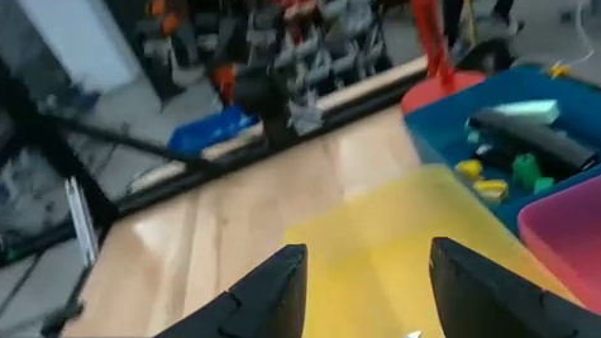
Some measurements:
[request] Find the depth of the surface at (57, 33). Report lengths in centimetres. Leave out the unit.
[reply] 441.2
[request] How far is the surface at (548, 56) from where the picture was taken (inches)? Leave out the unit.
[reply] 101.8
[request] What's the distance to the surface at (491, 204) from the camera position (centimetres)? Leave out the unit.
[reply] 35.7
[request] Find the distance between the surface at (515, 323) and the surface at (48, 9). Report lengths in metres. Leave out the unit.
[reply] 5.218
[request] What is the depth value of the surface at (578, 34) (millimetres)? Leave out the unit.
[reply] 2660
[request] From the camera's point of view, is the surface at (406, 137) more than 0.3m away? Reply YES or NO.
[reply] YES
